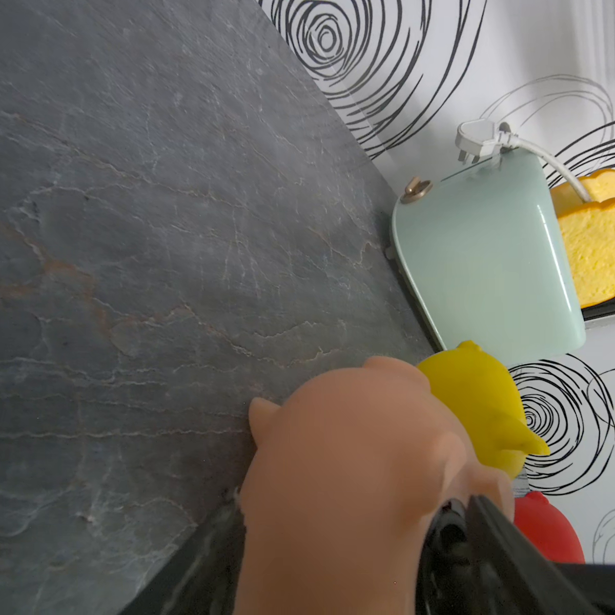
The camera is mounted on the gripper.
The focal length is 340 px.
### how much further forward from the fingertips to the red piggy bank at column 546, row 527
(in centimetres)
16.7

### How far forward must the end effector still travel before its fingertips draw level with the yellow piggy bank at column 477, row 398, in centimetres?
14.7

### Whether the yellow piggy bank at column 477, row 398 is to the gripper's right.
yes

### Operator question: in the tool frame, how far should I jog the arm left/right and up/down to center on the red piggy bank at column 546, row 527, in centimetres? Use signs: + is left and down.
-20.5, 26.9

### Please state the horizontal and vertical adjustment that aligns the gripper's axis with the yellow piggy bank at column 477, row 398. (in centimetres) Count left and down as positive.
-9.6, 9.0

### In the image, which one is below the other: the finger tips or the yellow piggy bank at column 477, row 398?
the finger tips

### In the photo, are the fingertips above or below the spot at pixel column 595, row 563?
above

